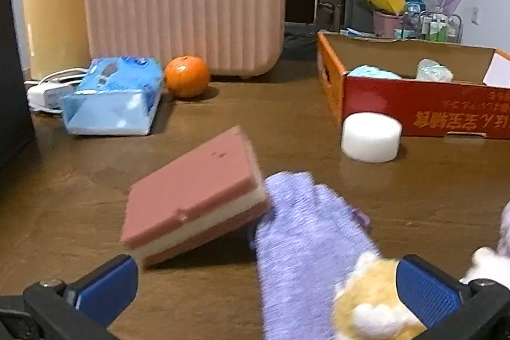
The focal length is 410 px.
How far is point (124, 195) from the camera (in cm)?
34.9
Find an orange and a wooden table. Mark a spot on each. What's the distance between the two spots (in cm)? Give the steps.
Orange: pixel (186, 77), depth: about 53.0 cm
Wooden table: pixel (217, 115), depth: about 50.7 cm
Offset across the image: about 7.0 cm
Depth offset = 53.0 - 50.7 = 2.3 cm
Total distance = sqrt(offset across the image^2 + depth offset^2) = sqrt(7.0^2 + 2.3^2) = 7.4 cm
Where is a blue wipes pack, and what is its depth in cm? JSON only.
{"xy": [116, 95], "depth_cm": 42.5}
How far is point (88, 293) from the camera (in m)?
0.10
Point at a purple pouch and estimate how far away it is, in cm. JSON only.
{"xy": [303, 256], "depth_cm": 23.3}
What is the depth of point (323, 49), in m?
0.56
